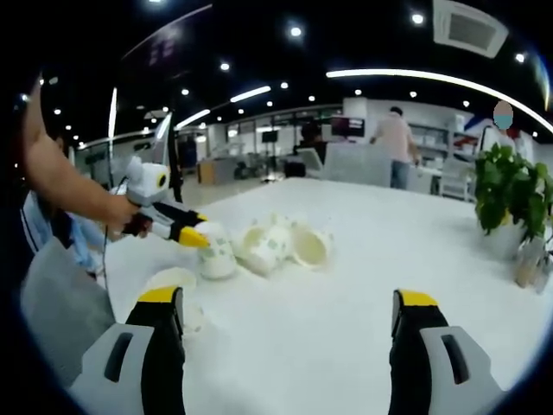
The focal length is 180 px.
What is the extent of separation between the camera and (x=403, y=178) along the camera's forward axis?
2012 mm

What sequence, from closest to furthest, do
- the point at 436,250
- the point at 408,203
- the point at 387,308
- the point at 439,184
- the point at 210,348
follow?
1. the point at 210,348
2. the point at 387,308
3. the point at 436,250
4. the point at 408,203
5. the point at 439,184

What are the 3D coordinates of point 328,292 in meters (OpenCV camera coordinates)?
(0.069, 0.132, 0.268)

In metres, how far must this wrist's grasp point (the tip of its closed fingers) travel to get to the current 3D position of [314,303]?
0.151

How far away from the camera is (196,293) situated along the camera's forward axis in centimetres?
26.4

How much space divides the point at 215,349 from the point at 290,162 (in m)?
4.736

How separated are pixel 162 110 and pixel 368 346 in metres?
6.156

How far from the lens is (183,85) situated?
3.031m

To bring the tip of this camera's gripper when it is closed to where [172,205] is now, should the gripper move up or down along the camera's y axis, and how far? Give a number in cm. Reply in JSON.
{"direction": "up", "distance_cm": 6.5}

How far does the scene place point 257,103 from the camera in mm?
5189

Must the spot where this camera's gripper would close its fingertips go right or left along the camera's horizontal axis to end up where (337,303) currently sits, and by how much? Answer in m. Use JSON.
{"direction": "right", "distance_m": 0.066}

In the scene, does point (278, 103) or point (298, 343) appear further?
point (278, 103)

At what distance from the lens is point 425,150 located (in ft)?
11.712

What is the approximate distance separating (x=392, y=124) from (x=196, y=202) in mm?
3874

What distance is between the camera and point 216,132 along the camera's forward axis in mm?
5273

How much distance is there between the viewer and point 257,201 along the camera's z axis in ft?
2.531

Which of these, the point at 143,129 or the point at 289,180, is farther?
the point at 143,129

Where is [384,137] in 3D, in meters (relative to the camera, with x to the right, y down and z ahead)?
(1.283, -0.944, 2.018)

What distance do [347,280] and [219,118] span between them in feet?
20.416

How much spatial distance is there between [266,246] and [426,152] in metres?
5.160

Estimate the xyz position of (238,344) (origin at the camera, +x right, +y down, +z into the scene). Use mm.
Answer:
(-60, 168, 179)

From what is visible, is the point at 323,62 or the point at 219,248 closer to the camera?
the point at 219,248

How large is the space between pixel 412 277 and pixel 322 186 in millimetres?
806

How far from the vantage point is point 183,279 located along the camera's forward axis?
182mm

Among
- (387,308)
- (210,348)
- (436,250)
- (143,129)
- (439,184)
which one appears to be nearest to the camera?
(210,348)

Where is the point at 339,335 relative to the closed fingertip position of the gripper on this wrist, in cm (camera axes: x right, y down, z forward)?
(5.7, 10.6, 6.0)

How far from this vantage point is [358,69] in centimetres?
252.1
